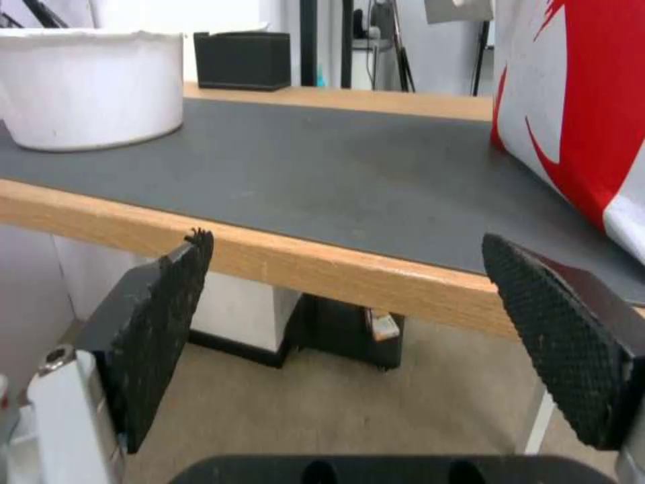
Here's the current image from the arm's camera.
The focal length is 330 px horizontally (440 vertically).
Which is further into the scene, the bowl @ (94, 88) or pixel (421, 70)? pixel (421, 70)
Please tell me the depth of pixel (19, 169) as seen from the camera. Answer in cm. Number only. 37.0
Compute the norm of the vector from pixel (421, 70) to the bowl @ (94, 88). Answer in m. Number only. 2.958
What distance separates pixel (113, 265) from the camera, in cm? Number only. 128.3
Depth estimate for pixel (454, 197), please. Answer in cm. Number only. 31.2
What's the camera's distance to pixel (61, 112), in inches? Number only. 14.2
